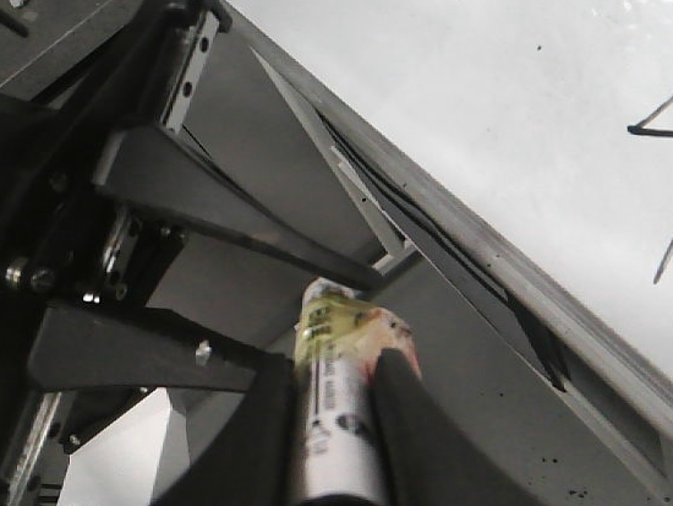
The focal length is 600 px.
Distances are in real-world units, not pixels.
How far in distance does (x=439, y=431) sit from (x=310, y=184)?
47.38 inches

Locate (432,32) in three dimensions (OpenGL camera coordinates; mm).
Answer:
(54, 125, -338)

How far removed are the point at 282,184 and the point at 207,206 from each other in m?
1.093

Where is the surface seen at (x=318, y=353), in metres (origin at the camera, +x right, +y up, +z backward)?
(-0.003, -0.019, -0.111)

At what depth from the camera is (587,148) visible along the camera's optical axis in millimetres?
251

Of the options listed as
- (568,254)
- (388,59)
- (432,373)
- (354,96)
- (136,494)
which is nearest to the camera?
(568,254)

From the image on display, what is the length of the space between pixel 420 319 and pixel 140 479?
96.8 centimetres

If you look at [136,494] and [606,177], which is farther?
[136,494]

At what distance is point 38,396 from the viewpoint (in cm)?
17.7

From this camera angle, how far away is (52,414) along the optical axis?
182 millimetres

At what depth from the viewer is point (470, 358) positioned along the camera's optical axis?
1274 millimetres

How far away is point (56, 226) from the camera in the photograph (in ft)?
0.535

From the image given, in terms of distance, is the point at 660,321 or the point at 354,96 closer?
the point at 660,321

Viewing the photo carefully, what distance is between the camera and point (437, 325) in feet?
4.420

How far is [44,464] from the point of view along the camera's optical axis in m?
0.187

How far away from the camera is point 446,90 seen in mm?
331

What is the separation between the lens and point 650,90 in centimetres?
22.5

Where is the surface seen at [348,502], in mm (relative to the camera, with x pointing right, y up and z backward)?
(1, -32, -78)

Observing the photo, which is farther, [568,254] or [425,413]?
[568,254]

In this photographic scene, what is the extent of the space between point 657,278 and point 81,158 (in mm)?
206

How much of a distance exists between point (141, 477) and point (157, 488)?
0.017m

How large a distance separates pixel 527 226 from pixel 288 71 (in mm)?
302

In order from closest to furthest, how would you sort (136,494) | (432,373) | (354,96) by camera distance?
(354,96), (136,494), (432,373)
